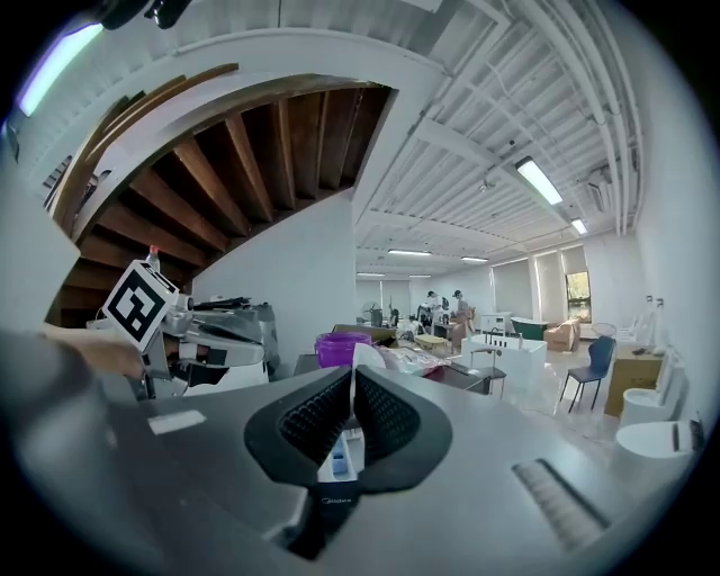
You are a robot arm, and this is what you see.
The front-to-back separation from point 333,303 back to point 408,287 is 3.32 metres.
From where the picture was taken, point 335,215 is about 1.85 metres away.
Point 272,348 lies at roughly 1.17 metres from the camera.
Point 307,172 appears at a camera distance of 1.30 metres.
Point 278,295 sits 1.61 metres from the camera.
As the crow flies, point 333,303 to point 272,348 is 0.79 metres.
